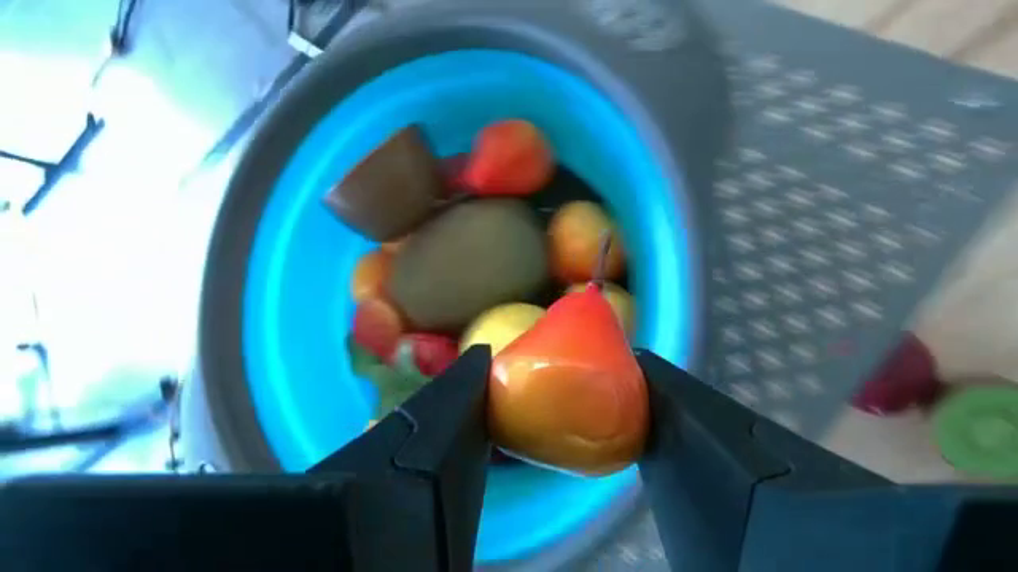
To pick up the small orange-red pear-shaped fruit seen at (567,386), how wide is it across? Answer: 1.0 inches.
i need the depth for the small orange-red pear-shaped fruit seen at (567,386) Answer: 3.1 inches.
